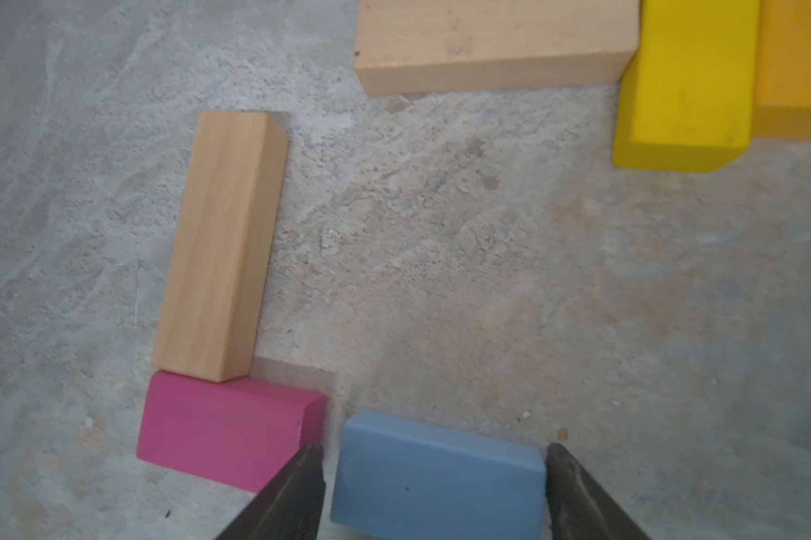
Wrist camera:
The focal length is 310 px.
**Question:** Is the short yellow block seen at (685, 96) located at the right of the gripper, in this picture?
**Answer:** yes

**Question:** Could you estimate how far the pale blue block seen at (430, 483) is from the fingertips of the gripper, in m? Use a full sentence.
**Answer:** The Euclidean distance from the gripper fingertips to the pale blue block seen at (430, 483) is 0.009 meters.

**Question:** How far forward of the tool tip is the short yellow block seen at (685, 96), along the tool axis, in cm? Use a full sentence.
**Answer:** In the gripper's forward direction, the gap from the tips to the short yellow block seen at (685, 96) measures 3.7 centimeters.

